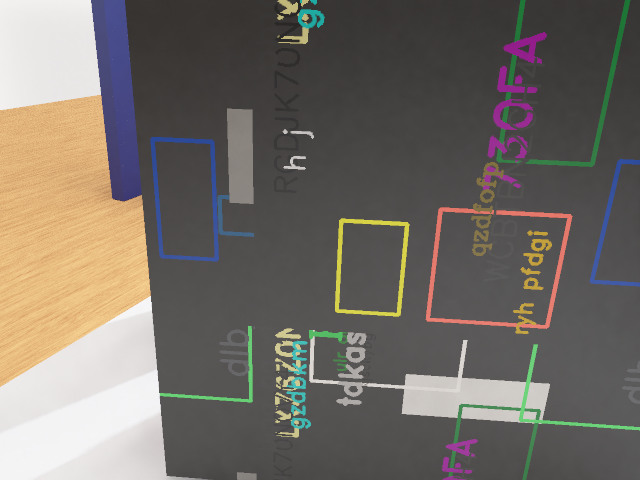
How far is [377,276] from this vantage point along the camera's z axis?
0.659 feet

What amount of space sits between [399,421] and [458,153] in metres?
0.107

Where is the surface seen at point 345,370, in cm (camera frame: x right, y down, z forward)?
(1.0, 4.9, 21.6)

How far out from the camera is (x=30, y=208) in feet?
8.587

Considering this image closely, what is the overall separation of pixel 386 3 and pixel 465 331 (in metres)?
0.114

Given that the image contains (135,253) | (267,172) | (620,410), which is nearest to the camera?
(267,172)

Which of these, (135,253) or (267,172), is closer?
(267,172)

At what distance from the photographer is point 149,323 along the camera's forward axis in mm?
357

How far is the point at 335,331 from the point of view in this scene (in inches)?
8.28

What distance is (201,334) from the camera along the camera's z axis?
215 millimetres

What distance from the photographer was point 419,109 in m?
0.179

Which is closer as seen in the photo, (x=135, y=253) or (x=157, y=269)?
(x=157, y=269)

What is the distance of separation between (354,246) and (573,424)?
11.0 centimetres

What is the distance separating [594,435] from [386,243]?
11.2 cm

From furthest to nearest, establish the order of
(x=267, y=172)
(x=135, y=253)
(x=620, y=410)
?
(x=135, y=253), (x=620, y=410), (x=267, y=172)

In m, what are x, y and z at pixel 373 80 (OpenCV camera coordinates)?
(0.016, -0.049, 0.176)

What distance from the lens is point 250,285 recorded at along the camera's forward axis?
20.6 cm

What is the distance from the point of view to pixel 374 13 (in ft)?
0.555

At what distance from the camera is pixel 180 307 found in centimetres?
21.1

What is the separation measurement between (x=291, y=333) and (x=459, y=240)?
0.069m

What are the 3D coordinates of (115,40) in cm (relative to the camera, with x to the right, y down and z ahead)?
(-88.9, -86.7, 250.6)

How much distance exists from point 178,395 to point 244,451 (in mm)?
36
